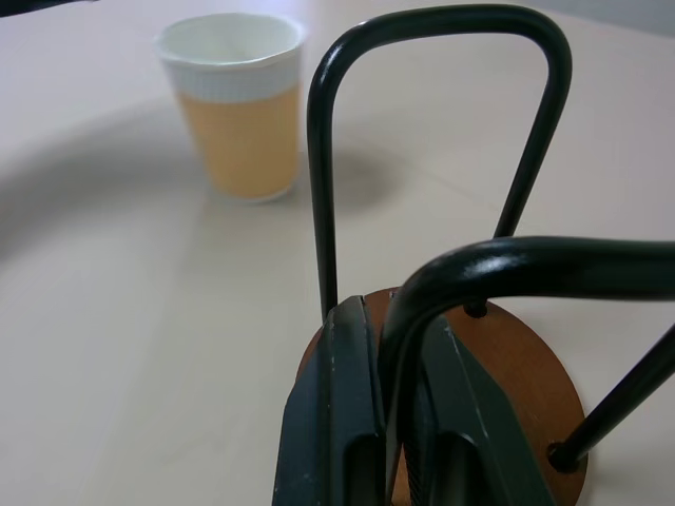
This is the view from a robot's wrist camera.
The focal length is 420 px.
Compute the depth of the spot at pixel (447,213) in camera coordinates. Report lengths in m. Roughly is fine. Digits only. 0.24
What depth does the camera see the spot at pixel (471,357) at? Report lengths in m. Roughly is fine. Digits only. 0.07
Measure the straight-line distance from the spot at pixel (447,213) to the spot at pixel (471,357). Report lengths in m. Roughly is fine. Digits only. 0.18
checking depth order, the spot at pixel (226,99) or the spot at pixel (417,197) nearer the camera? spot at pixel (226,99)
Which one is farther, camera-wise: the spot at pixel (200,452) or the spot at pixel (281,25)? spot at pixel (281,25)
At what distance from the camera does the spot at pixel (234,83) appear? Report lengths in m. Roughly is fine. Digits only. 0.20
